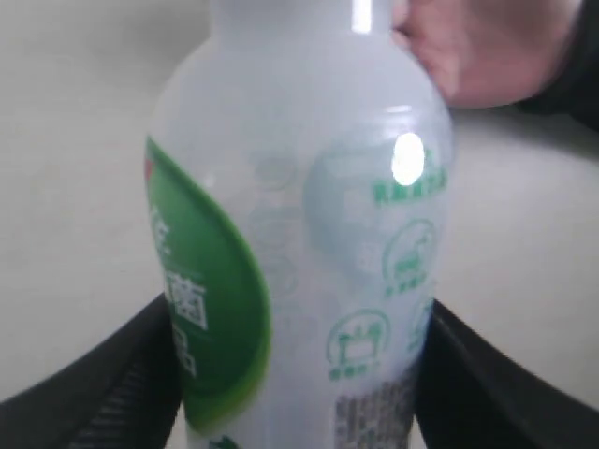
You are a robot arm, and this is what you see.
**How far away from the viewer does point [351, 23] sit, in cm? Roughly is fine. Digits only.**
8

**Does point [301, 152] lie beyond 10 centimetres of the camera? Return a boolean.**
false

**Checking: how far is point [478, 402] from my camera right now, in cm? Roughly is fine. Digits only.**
8

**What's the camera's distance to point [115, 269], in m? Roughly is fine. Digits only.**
0.27

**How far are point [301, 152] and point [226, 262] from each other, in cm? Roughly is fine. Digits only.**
2

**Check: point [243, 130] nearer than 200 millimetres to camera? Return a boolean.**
true

